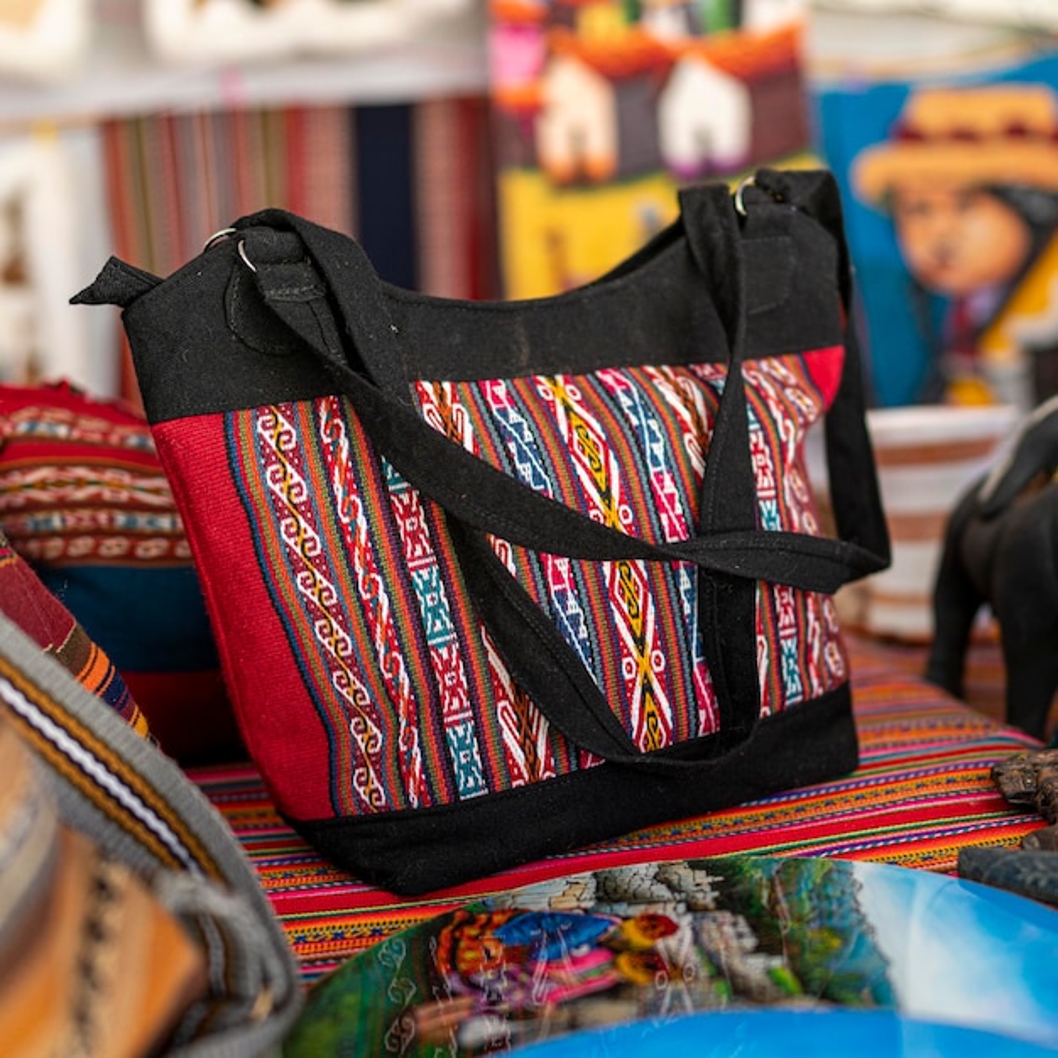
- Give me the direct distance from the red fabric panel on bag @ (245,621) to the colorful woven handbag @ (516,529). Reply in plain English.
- ~14.3 centimetres
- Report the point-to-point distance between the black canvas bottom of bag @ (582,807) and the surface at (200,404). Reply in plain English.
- Looks like 28.7 centimetres.
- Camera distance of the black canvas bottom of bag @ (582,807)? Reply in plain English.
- About 105.0 centimetres.
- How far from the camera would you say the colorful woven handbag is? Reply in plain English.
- Its depth is about 99.0 centimetres.
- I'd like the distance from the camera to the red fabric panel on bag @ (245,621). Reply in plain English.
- About 100.1 centimetres from the camera.
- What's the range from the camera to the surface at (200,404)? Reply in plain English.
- The surface at (200,404) sits about 98.9 centimetres away.
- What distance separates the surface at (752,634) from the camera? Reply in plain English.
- 106.7 centimetres.
